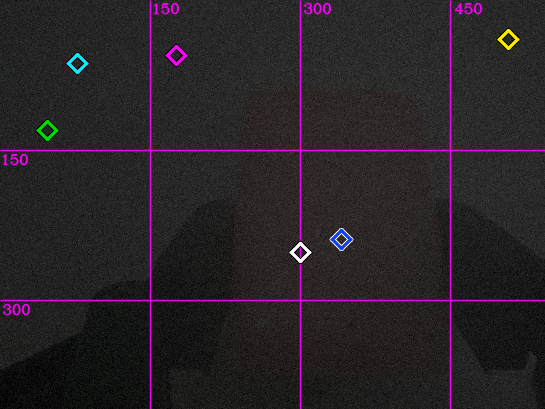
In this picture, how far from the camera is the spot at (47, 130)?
Looks like 13.3 cm.
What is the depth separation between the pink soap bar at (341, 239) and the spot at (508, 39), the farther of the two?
7.3 cm, approximately.
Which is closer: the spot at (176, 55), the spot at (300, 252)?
The spot at (300, 252) is closer.
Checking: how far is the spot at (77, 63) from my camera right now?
That's 14.3 cm.
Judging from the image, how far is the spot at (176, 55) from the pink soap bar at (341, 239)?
The distance is about 10.8 cm.
